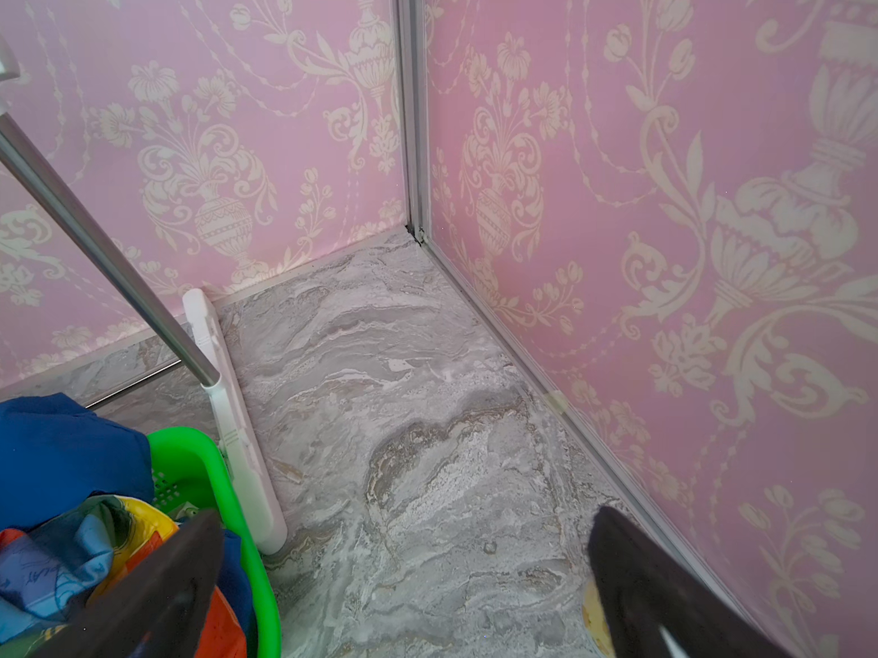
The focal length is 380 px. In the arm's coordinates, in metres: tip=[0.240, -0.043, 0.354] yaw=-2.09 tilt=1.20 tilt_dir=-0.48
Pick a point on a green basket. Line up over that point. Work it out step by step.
Green basket: pixel (188, 463)
Spot straight below the gripper: (435, 641)
Offset right in the image: about -0.248 m
Offset up in the image: about 0.130 m
Image right, in the arm's axes = (cos(yaw), sin(yaw)) = (cos(-2.09), sin(-2.09)) = (-0.496, -0.868)
Image up, in the arm's axes = (-sin(yaw), cos(yaw)) = (0.868, -0.496)
Move = offset right * image right + offset up * image up = -0.248 * (-0.496, -0.868) + 0.130 * (0.868, -0.496) = (0.236, 0.151) m
Goal = tip + move = (0.240, -0.043) + (0.236, 0.151) = (0.476, 0.108) m
Length of the move = sqrt(0.236^2 + 0.151^2) = 0.280 m
Lined up before moving (within 0.02 m)? 0.280 >= 0.02, so no
